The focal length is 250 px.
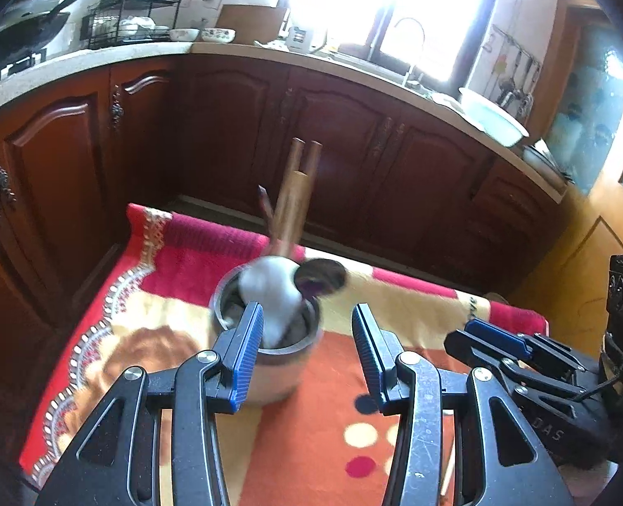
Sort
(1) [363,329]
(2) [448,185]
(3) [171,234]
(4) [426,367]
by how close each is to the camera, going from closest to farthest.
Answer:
(4) [426,367], (1) [363,329], (3) [171,234], (2) [448,185]

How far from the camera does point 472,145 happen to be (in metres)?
0.749

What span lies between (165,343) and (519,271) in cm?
144.1

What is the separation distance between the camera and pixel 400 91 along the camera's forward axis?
683 millimetres

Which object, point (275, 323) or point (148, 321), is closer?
point (275, 323)

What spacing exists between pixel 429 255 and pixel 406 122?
642 mm

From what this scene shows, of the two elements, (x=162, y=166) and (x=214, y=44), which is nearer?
(x=214, y=44)

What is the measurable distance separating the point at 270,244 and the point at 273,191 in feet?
2.919

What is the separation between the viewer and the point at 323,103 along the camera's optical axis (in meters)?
0.772

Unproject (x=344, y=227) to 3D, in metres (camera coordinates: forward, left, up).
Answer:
(1.113, -0.146, 0.112)

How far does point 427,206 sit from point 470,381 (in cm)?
102.3

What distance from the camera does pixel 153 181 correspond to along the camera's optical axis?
0.866 meters

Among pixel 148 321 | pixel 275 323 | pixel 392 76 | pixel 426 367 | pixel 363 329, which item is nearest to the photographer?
pixel 426 367

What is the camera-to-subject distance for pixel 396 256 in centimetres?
117.5

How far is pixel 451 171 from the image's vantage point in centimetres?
84.3

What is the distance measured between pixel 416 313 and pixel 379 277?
0.262ft

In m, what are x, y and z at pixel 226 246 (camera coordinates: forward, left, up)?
(0.320, 0.110, 0.009)

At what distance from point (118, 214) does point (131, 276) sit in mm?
608

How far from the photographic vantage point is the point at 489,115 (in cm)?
72.5

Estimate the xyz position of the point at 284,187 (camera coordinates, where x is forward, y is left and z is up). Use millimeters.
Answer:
(197, 22, 52)

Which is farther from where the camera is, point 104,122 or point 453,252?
point 453,252

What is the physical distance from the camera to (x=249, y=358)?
9.0 centimetres

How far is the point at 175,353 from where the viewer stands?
0.797ft
